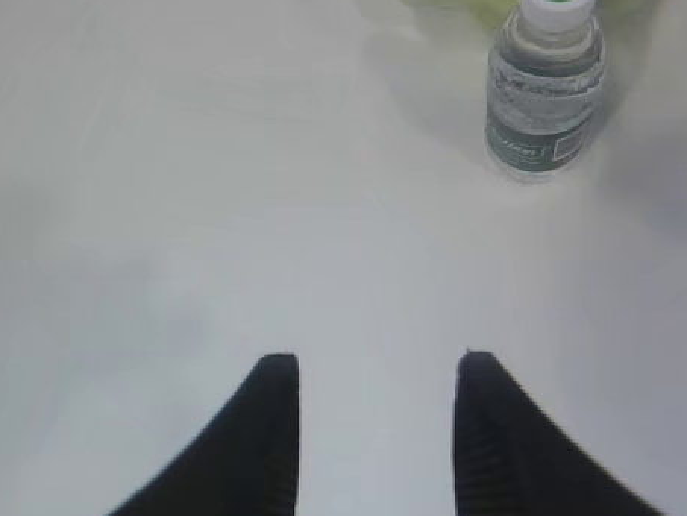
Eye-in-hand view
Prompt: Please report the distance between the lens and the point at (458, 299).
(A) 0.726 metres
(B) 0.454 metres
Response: B

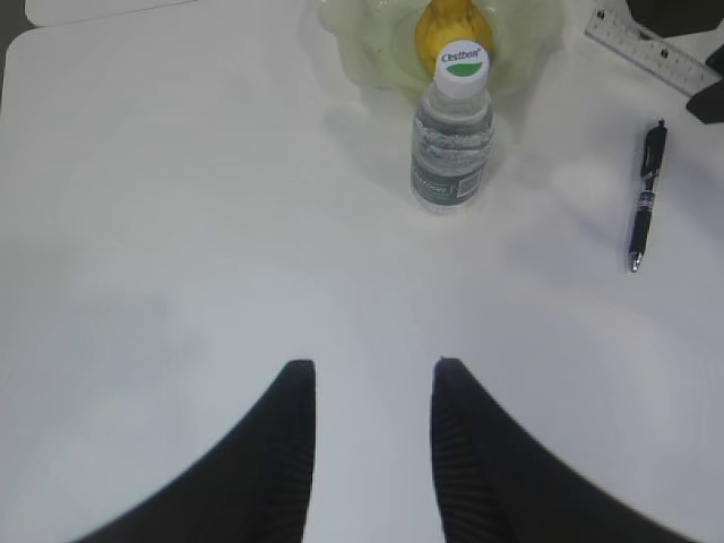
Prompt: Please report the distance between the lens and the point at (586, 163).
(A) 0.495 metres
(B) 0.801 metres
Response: A

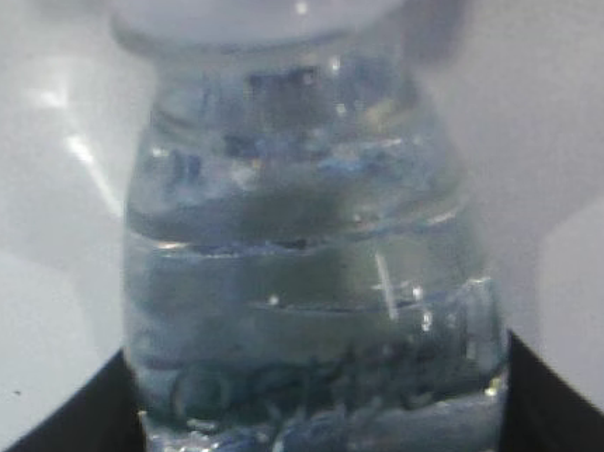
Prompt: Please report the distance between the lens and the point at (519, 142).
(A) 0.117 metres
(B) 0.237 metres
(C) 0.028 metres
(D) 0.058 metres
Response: A

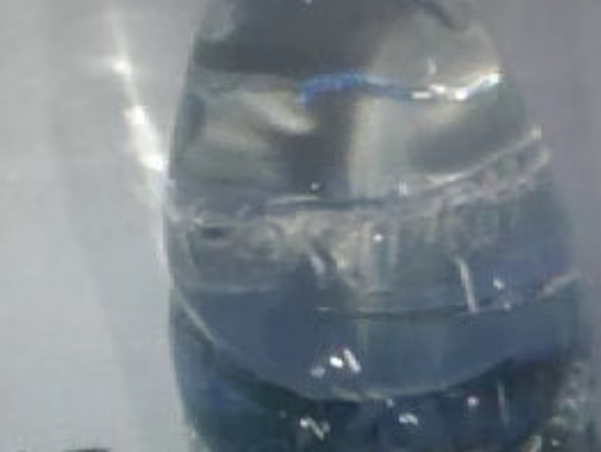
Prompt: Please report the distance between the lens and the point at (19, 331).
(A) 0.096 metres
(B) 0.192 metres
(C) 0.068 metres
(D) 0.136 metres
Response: B

